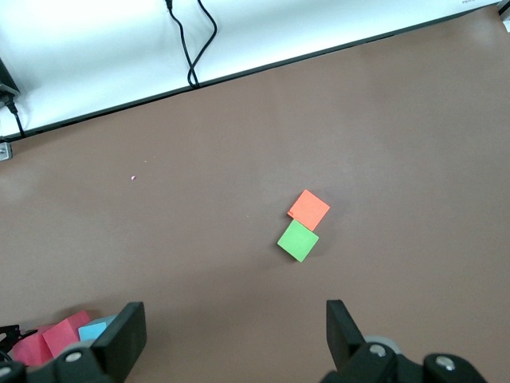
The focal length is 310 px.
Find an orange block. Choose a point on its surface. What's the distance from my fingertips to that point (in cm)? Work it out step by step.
Where the fingertips would meet: pixel (236, 305), depth ≈ 16.4 cm
Orange block: pixel (308, 209), depth ≈ 59.4 cm
Ahead = object depth - fingertip depth = 59.4 - 16.4 = 43.0 cm
Right of the fingertips ≈ 11.1 cm
Down from the fingertips ≈ -2.8 cm
Distance = sqrt(ahead^2 + right^2 + down^2) = sqrt(43.0^2 + 11.1^2 + (-2.8)^2) = 44.5 cm
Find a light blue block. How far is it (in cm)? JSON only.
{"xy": [91, 331], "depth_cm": 58.4}
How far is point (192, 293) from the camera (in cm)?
66.0
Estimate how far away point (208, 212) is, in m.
0.67
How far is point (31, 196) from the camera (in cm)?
70.7
